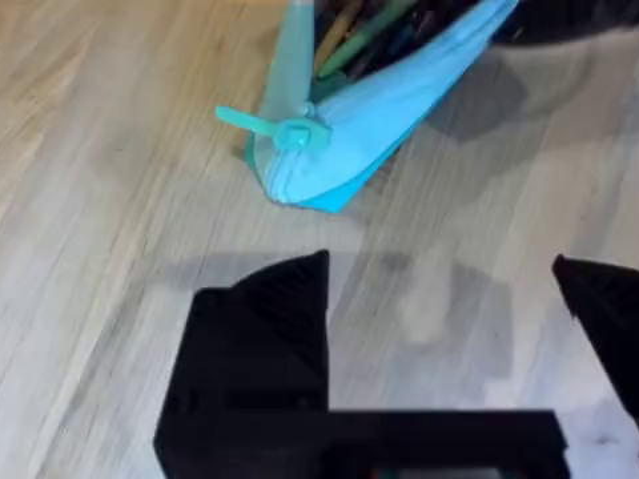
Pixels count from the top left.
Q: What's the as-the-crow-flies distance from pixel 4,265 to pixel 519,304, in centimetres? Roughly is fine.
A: 35
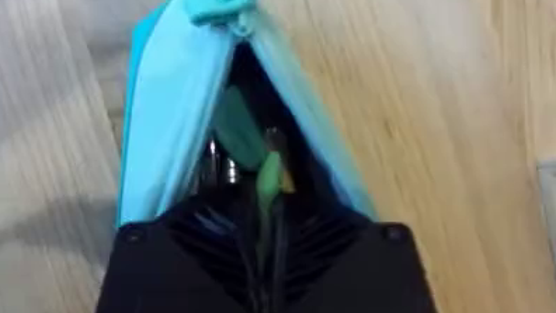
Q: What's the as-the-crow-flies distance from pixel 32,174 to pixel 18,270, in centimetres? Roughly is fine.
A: 5
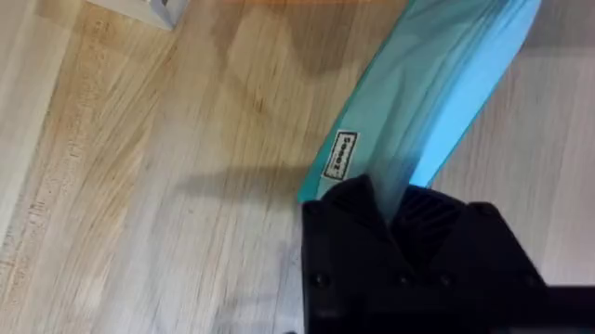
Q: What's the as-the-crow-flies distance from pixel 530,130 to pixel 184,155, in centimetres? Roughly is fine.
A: 28
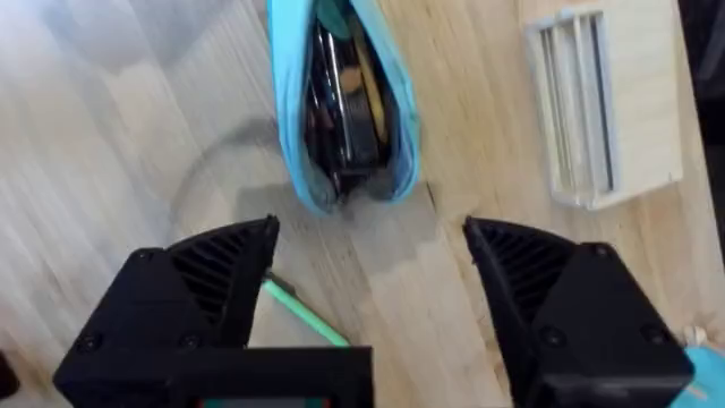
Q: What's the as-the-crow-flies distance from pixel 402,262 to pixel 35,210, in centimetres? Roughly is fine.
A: 33
